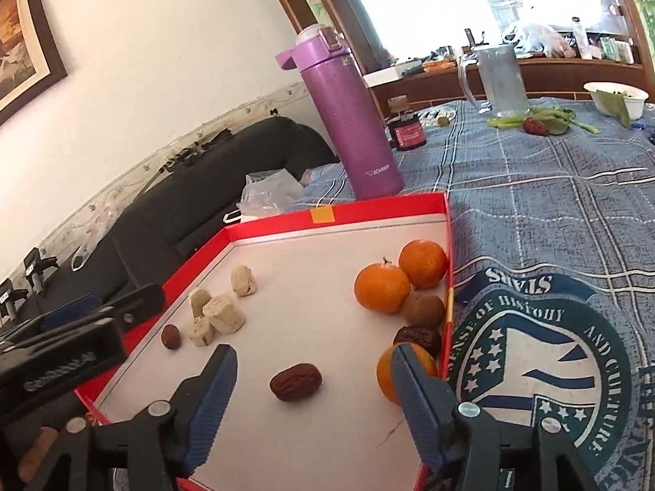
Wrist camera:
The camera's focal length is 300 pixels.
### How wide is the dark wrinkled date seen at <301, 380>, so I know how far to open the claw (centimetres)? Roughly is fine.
2 cm

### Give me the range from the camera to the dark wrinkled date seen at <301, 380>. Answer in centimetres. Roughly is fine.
15 cm

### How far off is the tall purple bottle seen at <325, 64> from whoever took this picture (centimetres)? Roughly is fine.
26 cm

